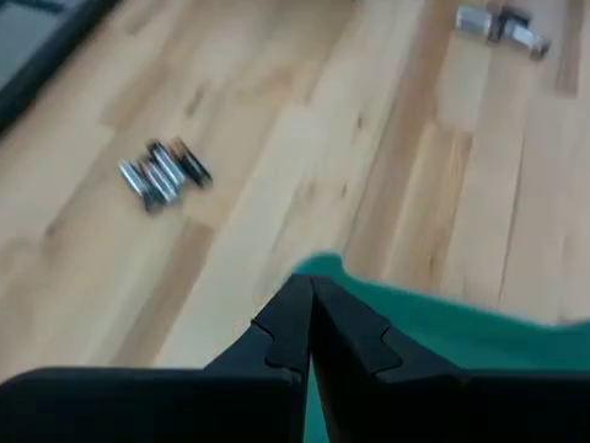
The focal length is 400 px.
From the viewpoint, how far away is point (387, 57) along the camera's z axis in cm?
40.4

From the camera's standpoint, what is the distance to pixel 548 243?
320 millimetres

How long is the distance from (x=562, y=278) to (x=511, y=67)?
0.218m

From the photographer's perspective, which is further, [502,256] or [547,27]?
[547,27]

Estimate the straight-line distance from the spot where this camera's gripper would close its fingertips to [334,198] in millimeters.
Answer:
227

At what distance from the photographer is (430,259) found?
0.310 meters

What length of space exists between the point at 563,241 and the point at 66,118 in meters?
0.437

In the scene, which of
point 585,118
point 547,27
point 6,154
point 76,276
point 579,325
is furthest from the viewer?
point 547,27

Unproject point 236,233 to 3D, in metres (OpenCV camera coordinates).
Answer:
(-0.047, 0.009, 0.314)

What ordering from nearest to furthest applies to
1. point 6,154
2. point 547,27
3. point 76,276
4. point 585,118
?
point 76,276, point 6,154, point 585,118, point 547,27

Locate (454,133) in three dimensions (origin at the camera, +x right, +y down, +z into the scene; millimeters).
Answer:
(142, -79, 364)

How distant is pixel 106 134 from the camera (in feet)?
1.152

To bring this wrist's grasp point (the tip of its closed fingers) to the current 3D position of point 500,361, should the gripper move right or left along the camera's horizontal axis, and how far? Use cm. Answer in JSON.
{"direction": "right", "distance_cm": 13.4}

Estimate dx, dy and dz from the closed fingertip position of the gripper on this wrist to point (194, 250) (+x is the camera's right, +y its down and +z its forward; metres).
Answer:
(-0.083, 0.002, 0.197)

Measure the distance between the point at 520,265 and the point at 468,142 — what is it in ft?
0.381

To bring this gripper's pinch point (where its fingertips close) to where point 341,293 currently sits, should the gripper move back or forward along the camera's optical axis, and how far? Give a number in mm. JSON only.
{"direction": "back", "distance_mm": 20}

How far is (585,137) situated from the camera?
1.206ft

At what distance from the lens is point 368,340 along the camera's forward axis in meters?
0.069

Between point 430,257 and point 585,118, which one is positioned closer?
point 430,257

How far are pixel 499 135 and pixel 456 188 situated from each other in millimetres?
74

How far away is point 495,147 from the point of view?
35.9 centimetres

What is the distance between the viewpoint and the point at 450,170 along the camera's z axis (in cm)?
34.7

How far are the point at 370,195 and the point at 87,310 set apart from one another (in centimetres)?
23.6

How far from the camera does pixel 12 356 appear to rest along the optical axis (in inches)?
10.44

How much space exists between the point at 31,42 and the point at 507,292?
0.505 metres

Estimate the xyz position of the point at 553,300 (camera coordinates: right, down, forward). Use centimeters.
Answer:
(19.0, 5.8, 30.0)

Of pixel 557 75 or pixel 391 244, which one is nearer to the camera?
pixel 391 244
